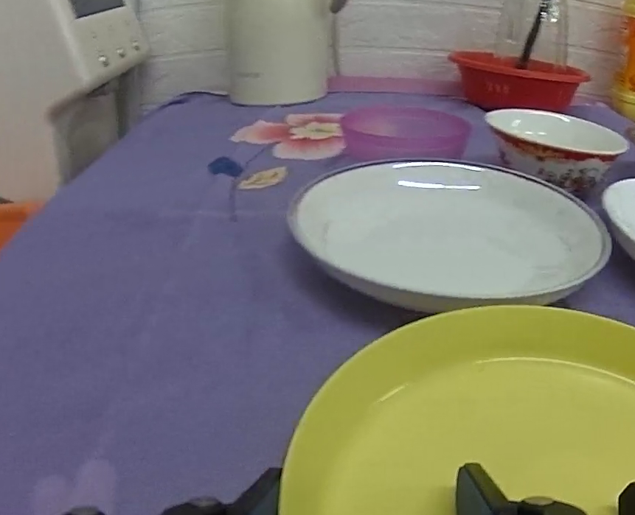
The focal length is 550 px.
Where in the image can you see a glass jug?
(532,7)

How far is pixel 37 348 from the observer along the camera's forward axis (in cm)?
24.5

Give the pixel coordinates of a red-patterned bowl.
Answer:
(557, 146)

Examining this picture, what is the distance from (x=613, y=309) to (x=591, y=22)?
644mm

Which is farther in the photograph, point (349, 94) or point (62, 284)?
point (349, 94)

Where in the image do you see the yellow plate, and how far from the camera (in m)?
(545, 444), 0.165 m

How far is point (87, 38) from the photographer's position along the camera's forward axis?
570 millimetres

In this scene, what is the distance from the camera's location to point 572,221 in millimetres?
299

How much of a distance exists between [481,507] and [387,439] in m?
0.054

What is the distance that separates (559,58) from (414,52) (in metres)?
0.219

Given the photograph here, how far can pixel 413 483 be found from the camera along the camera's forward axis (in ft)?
0.503

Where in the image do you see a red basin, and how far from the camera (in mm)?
[515,75], 581 mm

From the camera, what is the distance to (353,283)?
24.3 cm

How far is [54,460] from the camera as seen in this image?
0.184 metres

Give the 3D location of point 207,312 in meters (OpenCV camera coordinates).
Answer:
(-0.054, 0.026, 0.266)

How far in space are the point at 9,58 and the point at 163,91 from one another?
11.17 inches

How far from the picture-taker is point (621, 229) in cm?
27.4

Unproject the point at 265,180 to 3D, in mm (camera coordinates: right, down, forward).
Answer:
(-40, -60, 419)

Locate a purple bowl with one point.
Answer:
(405, 131)

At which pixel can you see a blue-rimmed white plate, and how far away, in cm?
[449, 239], 31.1 cm

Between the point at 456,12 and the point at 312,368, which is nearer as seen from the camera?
the point at 312,368

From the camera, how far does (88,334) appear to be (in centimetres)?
25.3

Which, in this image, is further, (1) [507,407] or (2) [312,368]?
(2) [312,368]
